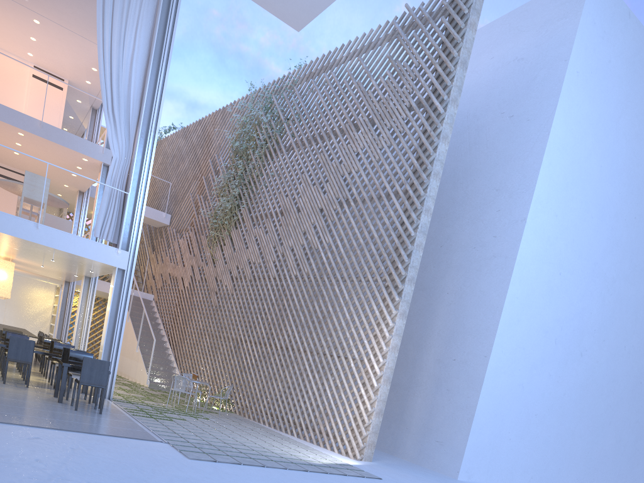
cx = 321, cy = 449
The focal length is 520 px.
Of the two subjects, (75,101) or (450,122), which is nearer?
(450,122)

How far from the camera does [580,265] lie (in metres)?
5.30

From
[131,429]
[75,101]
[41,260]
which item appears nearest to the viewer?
[131,429]

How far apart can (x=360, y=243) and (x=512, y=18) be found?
2.72 m

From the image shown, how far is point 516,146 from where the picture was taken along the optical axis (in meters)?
4.92

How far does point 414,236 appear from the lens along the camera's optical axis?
454 cm

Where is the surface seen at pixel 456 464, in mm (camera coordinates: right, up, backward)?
(1324, -146, -5078)

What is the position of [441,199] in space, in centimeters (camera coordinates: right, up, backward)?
(131, 274, -567)

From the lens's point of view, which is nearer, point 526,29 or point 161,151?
point 526,29

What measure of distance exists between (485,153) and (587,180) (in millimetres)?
1019

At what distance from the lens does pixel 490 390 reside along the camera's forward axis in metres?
5.01

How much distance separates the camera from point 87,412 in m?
3.94

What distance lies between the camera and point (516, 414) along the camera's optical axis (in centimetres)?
530

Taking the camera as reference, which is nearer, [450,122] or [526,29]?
[450,122]

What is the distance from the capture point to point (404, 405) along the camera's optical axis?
5786 millimetres

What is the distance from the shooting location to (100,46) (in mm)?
4424

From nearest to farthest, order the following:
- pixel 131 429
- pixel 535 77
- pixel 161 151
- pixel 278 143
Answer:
1. pixel 131 429
2. pixel 535 77
3. pixel 278 143
4. pixel 161 151

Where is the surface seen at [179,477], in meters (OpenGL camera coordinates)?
(-0.74, -0.14, -2.67)

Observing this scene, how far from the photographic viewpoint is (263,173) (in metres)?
6.41

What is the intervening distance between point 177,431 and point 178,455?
35.1 inches

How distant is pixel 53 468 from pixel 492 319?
4.07 meters

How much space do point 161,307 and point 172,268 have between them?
0.64 m

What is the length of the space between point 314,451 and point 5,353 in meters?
3.07
